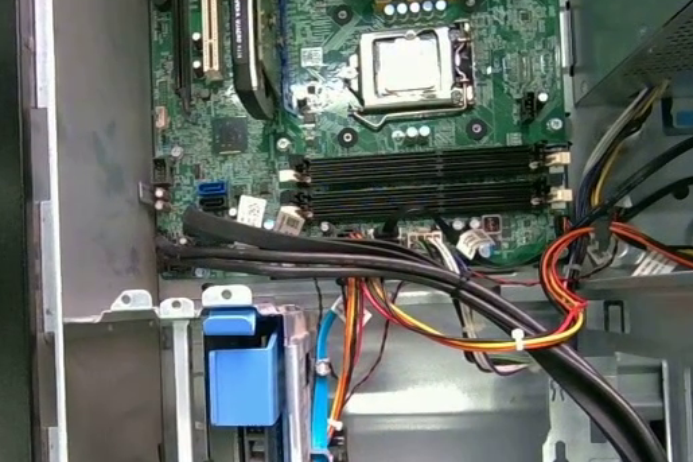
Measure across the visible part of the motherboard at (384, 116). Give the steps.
Physical span ≈ 24.5 cm
Opposite edges: (154, 116), (564, 116)
Apparent span = 564 - 154 = 410 px
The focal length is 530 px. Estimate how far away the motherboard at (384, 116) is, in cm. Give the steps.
Distance from the camera = focal length · physical span / apparent span = 530 · 24.5 / 410 = 31.7 cm
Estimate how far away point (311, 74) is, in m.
0.323
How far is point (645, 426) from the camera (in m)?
0.197
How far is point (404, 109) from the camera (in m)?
0.314
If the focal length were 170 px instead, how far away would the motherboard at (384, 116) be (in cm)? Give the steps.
Distance from the camera = focal length · physical span / apparent span = 170 · 24.5 / 410 = 10.2 cm
